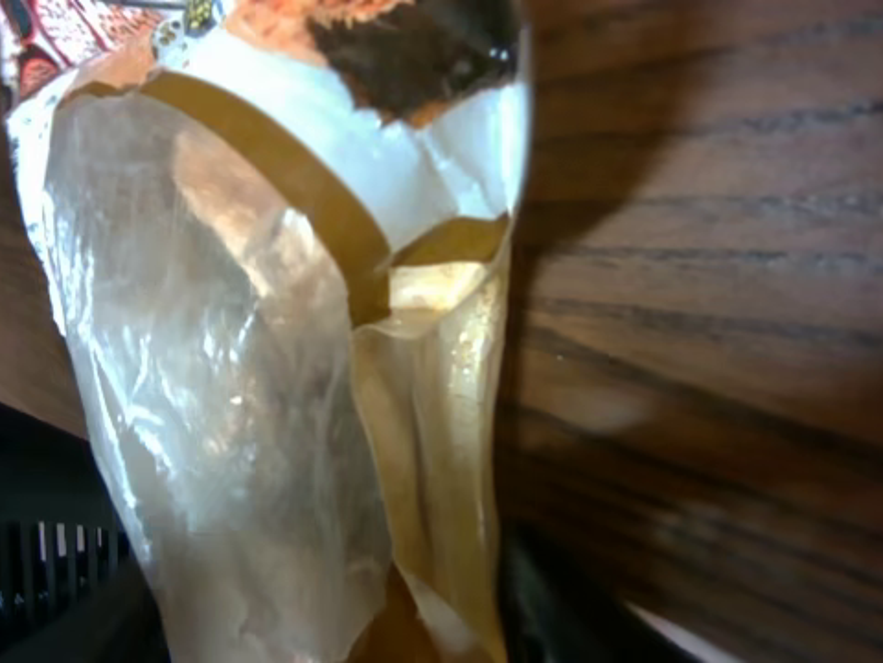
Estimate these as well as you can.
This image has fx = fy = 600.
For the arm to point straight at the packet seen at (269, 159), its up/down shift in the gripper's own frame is 6 cm up.
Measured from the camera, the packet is 8 cm away.
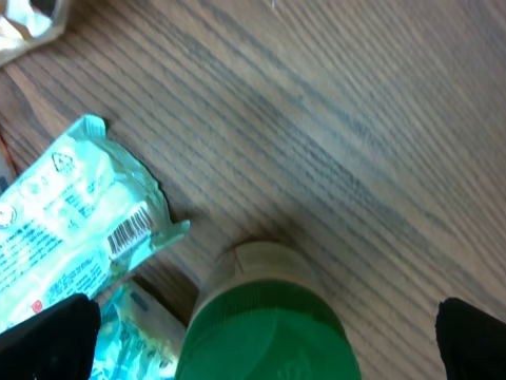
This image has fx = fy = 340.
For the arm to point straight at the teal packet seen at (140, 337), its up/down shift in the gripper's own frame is 6 cm down.
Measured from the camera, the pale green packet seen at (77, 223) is 17 cm away.
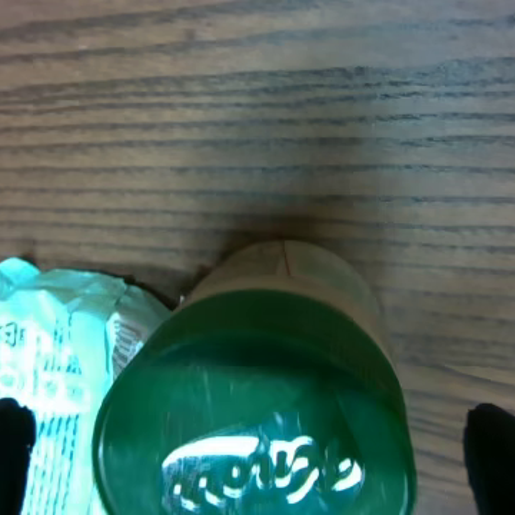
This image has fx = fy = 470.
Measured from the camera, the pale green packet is 16 cm away.
